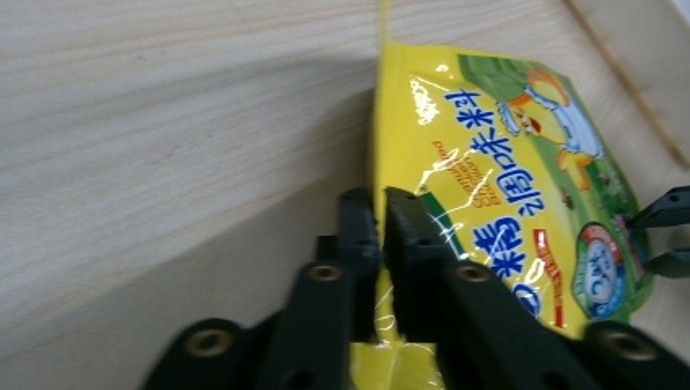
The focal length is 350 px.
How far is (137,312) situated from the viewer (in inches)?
3.51

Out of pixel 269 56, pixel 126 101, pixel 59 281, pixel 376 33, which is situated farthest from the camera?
pixel 376 33

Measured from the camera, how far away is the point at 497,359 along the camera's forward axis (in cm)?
4.9

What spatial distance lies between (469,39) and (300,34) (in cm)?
11.0

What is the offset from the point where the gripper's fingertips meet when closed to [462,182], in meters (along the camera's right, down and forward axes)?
(0.030, -0.012, 0.006)

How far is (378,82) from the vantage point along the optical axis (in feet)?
0.47

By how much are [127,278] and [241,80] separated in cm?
7.5

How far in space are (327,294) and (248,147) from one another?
0.07m

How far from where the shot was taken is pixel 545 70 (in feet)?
0.65

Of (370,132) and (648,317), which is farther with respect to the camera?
(648,317)

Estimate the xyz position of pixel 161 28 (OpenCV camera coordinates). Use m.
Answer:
(-0.062, -0.057, 0.119)

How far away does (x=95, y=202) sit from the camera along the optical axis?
93 millimetres

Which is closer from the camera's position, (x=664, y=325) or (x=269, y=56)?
(x=269, y=56)

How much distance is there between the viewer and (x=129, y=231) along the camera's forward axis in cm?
9.5

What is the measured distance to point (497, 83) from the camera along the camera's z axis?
0.552ft

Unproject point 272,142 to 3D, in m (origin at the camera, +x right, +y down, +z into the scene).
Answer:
(-0.025, -0.019, 0.123)

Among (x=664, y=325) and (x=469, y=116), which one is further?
(x=664, y=325)

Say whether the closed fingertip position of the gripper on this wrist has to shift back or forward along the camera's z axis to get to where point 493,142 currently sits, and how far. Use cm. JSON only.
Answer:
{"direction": "forward", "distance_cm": 2.6}

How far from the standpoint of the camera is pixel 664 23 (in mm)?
252

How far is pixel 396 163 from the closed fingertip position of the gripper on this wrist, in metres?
0.02

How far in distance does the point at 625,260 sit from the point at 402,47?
0.464 feet

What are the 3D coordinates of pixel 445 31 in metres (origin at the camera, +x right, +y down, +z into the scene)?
(0.055, -0.091, 0.195)

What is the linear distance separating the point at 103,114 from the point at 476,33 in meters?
0.20

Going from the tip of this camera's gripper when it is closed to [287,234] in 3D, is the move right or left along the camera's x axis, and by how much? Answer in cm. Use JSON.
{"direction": "left", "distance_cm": 2.8}

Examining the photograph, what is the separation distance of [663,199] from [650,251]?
33mm

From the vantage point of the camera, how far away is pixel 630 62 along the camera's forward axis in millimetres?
277

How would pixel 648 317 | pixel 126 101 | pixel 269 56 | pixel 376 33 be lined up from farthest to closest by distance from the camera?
pixel 648 317 > pixel 376 33 > pixel 269 56 > pixel 126 101
